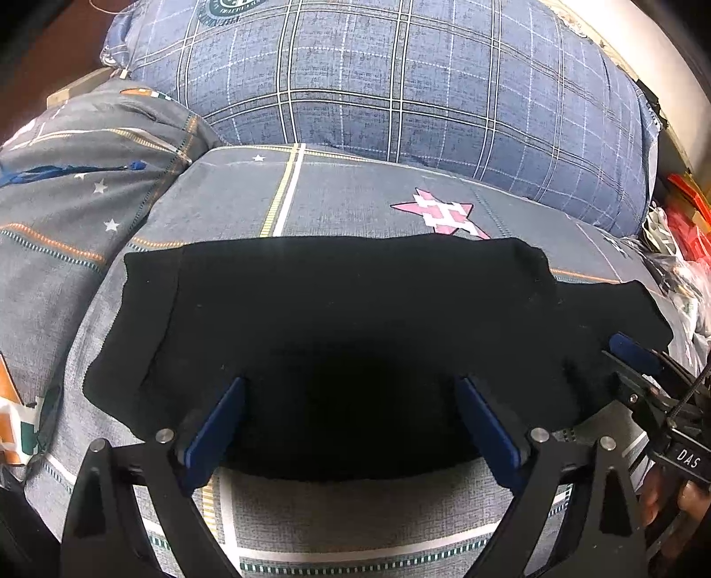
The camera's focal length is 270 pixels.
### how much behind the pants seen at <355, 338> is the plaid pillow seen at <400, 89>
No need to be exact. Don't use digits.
one hundred fifty-nine millimetres

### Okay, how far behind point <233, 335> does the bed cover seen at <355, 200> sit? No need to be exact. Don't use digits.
one hundred twenty-four millimetres

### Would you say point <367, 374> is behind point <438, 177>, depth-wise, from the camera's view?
no

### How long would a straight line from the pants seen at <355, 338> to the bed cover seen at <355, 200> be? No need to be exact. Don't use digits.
one hundred sixty-four millimetres

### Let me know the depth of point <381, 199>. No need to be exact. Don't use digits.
two hundred sixty millimetres

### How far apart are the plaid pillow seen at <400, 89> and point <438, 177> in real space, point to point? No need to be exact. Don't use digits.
one hundred forty-five millimetres

